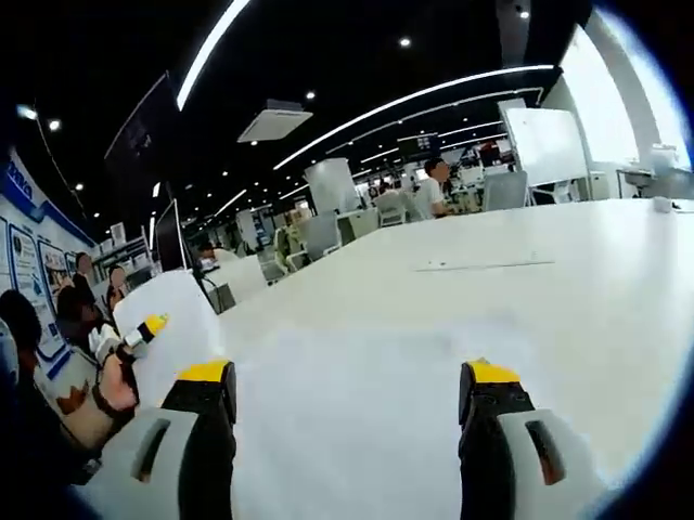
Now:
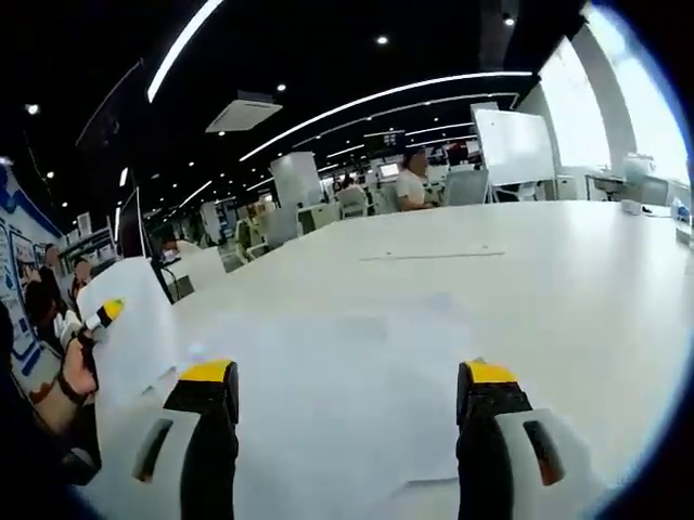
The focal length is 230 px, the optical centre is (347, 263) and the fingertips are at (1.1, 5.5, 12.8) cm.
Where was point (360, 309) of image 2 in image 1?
[415, 327]
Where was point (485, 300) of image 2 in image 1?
[536, 314]
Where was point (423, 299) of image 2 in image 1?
[476, 313]
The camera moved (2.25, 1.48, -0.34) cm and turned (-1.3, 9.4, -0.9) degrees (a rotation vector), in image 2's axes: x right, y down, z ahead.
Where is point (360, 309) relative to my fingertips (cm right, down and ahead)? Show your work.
Same point in image 1: (415, 327)
Lens distortion: too large to triangulate
Depth ~ 29.3 cm
Right of the camera = (x - centre x) * depth / focal length = (360 - 347) * 29.3 / 230 = 1.7 cm
Down from the camera = (y - centre y) * depth / focal length = (309 - 263) * 29.3 / 230 = 5.9 cm
Offset = (right, down, depth) - fingertips = (1.7, 5.9, 29.3) - (1.1, 5.5, 12.8) = (0.6, 0.4, 16.5) cm
Would closing now pinch that exact spot? no
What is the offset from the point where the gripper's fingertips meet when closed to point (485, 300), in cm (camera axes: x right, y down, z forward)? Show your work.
Same point in image 1: (536, 314)
Lens distortion: too large to triangulate
Depth ~ 23.1 cm
Right of the camera ~ 16.2 cm
Down from the camera ~ 4.3 cm
Offset = (right, down, depth) - fingertips = (16.2, 4.3, 23.1) - (1.1, 5.5, 12.8) = (15.1, -1.2, 10.3) cm
Would closing now pinch that exact spot? no
